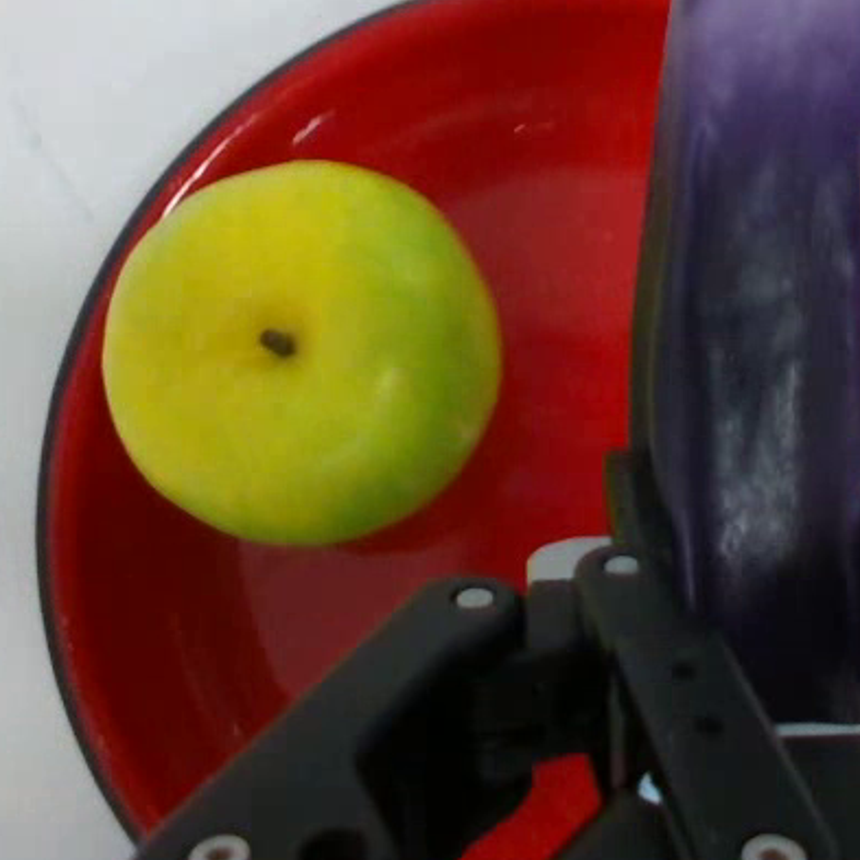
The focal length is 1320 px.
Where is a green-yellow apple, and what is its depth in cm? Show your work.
Position in the image: (305, 351)
Opposite edges: (214, 184), (384, 524)
Size in pixels = sqrt((384 - 214)^2 + (524 - 184)^2) = 380 px
Physical size: about 7.6 cm
Distance from the camera = focal length * physical size / size in pixels = 1320 * 7.6 / 380 = 26.4 cm
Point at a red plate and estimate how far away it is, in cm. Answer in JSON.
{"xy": [500, 95], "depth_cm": 31.2}
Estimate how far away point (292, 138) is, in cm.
29.9
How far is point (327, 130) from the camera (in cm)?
30.2
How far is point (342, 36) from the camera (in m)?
0.297
